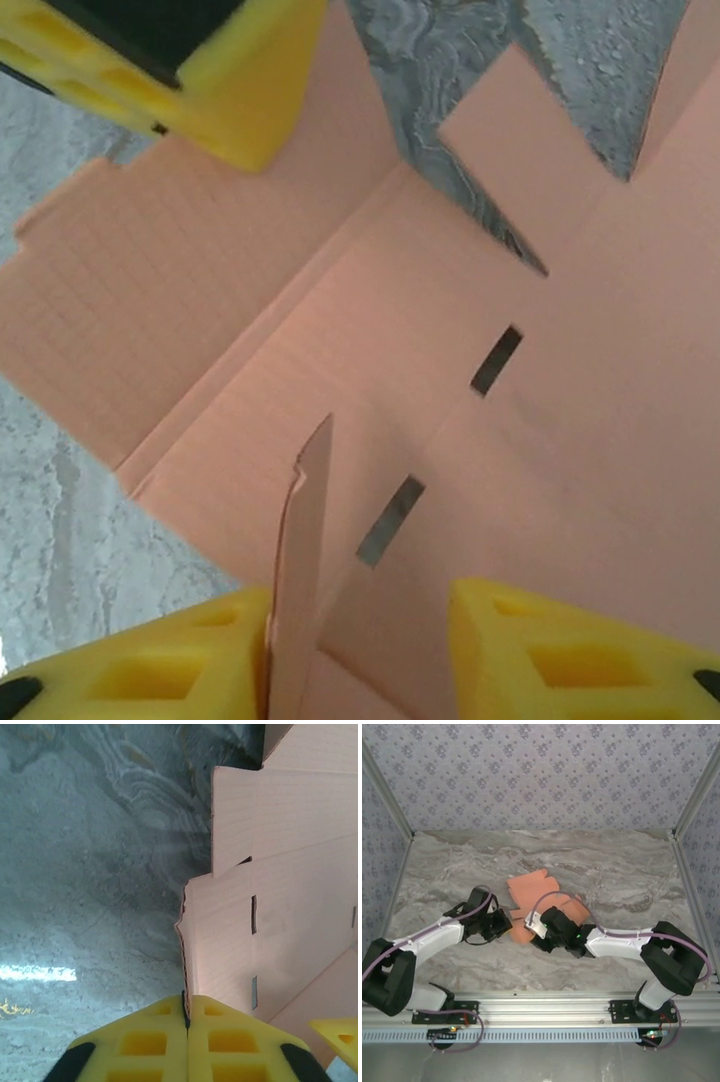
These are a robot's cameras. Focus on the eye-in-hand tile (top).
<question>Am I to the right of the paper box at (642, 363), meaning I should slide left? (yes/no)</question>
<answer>No</answer>
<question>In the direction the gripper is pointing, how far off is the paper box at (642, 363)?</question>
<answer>7.1 centimetres ahead.</answer>
